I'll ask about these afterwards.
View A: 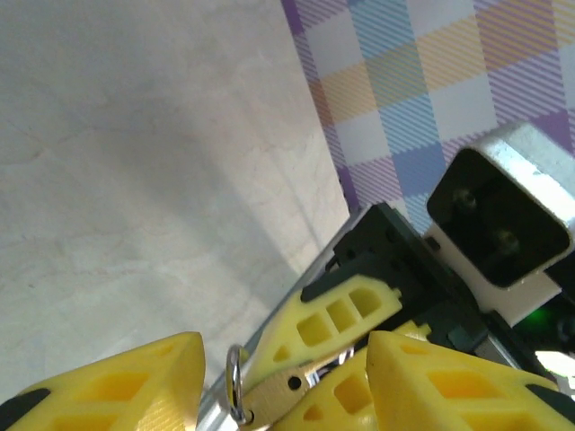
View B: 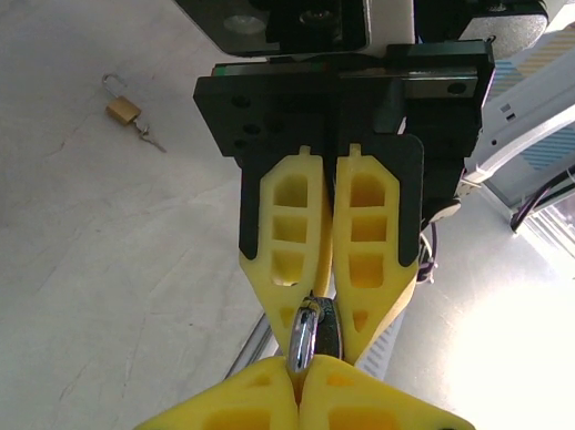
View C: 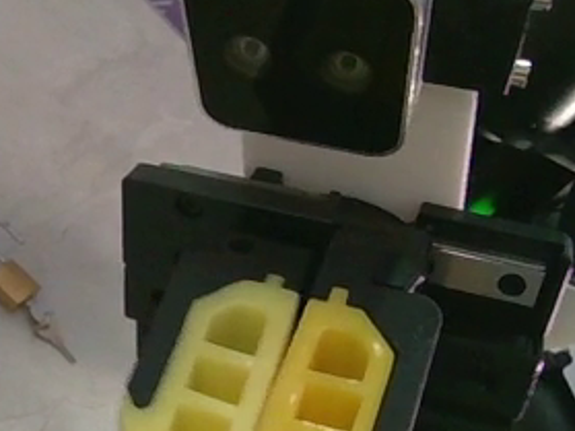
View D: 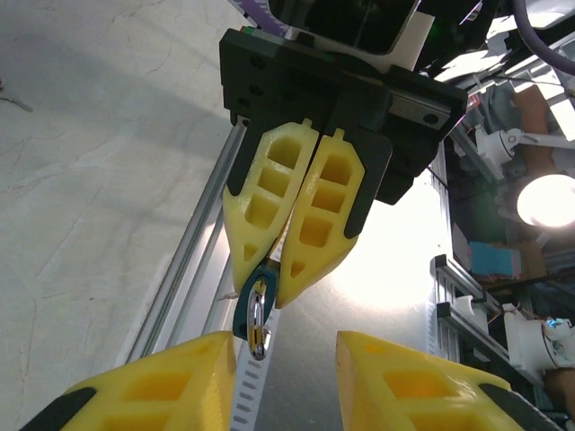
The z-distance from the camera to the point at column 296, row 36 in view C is 0.147 m.
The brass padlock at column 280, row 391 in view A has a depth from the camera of 0.114 m.
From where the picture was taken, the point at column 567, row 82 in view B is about 0.376 m away.
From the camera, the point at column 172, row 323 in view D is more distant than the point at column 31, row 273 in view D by 0.060 m.
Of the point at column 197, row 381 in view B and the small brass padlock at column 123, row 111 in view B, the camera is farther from the small brass padlock at column 123, row 111 in view B.
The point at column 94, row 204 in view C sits 0.542 m from the camera.
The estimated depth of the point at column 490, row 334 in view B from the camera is 0.590 m.
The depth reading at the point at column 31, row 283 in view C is 0.448 m.
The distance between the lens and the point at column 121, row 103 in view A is 0.294 m.
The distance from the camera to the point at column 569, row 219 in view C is 0.254 m.
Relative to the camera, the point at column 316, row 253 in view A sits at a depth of 0.523 m.
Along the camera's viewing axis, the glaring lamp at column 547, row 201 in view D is 0.796 m out.
